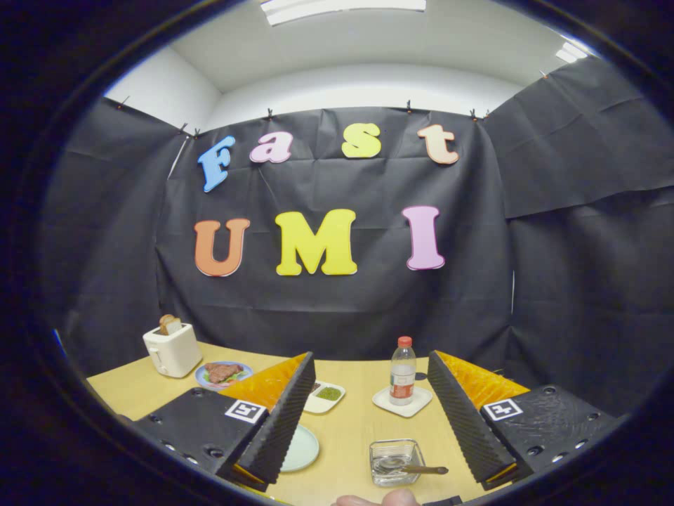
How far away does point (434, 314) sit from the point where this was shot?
88.0 centimetres.

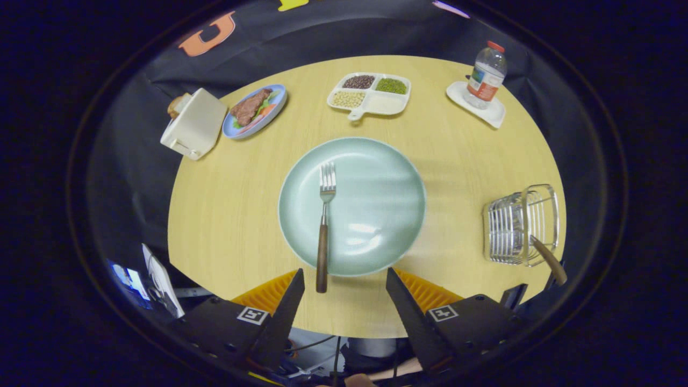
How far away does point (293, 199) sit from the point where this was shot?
25.2 centimetres.

